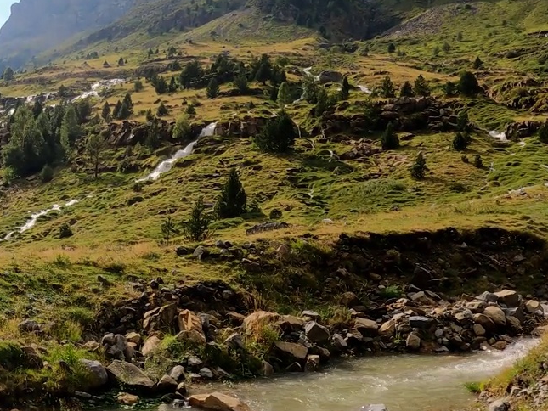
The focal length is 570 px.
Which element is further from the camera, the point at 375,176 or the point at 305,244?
the point at 375,176

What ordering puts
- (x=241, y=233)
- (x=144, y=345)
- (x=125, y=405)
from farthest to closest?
(x=241, y=233) → (x=144, y=345) → (x=125, y=405)

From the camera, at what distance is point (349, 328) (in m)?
22.6

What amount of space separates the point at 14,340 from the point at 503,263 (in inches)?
994

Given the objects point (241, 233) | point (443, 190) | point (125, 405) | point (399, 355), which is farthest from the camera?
point (443, 190)

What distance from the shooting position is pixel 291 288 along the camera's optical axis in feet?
83.2

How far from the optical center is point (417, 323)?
23.2 m

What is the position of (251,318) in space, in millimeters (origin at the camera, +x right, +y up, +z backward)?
(-859, -4027, -20777)

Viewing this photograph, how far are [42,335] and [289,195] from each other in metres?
43.1

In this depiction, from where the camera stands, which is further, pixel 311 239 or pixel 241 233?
pixel 241 233

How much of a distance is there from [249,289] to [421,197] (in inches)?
1393

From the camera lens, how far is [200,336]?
1859cm

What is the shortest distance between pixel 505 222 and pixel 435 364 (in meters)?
19.1

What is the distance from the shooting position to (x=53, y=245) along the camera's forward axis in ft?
160

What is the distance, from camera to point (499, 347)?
74.1 ft

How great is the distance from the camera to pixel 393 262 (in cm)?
2913

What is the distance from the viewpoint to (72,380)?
593 inches

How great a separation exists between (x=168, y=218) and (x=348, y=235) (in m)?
26.5

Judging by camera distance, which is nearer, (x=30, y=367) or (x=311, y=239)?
(x=30, y=367)

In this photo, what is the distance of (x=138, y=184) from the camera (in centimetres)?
7197

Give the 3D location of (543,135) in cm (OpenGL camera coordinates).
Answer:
(3337, 897, -7663)

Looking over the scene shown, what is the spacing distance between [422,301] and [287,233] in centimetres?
754

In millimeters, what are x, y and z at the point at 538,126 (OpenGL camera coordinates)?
(34286, 10512, -80088)
